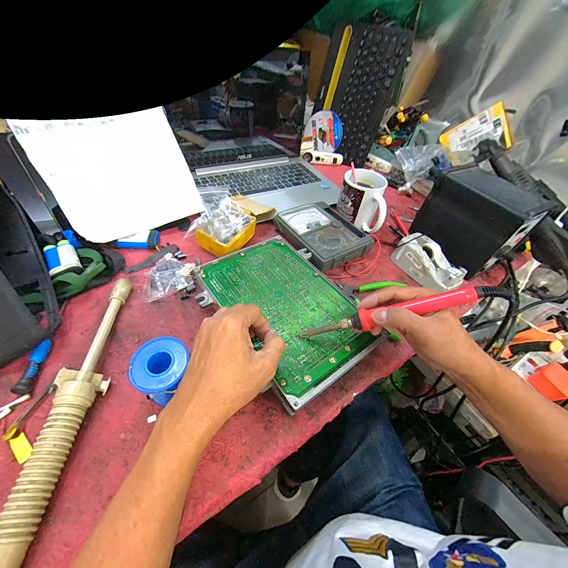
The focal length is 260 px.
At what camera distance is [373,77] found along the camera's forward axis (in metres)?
0.63

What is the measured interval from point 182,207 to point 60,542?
440 mm

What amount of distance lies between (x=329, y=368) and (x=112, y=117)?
1.679 ft

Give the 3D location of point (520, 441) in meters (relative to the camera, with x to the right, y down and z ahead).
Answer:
(0.252, 0.167, 0.273)

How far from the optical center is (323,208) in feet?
1.71

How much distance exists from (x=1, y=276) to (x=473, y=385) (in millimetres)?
526

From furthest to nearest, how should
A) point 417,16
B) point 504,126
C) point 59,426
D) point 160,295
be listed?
point 417,16 → point 504,126 → point 160,295 → point 59,426

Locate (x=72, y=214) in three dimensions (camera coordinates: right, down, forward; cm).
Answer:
(-30.6, -10.1, 37.1)

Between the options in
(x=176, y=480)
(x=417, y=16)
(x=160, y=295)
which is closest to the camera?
(x=176, y=480)

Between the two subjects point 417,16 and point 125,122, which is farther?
point 417,16

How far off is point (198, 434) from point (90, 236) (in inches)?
13.54

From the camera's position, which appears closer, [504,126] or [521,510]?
[521,510]

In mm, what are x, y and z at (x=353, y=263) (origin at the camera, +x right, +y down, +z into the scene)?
(126, -37, 467)

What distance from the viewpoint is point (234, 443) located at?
0.849 feet

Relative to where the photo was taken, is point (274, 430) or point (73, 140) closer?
point (274, 430)

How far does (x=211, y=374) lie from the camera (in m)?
0.22

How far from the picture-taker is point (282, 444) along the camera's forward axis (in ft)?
0.88

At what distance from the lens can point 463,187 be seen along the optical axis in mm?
423

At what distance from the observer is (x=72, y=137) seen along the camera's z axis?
1.272 ft

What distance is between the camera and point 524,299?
1.990 ft

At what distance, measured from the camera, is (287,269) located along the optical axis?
0.40 metres

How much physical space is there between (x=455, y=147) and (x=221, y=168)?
606mm

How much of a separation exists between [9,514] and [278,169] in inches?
27.00
